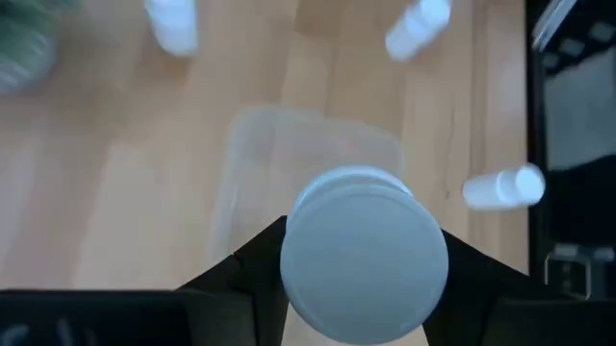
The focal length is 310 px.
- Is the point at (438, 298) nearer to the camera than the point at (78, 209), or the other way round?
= point at (438, 298)
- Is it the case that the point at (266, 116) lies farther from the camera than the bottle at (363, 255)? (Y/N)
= Y.
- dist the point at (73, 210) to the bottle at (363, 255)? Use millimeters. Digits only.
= 268
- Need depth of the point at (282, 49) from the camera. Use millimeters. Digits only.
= 324
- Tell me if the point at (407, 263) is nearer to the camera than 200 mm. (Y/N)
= Y.
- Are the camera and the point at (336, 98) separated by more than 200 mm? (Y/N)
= Y.
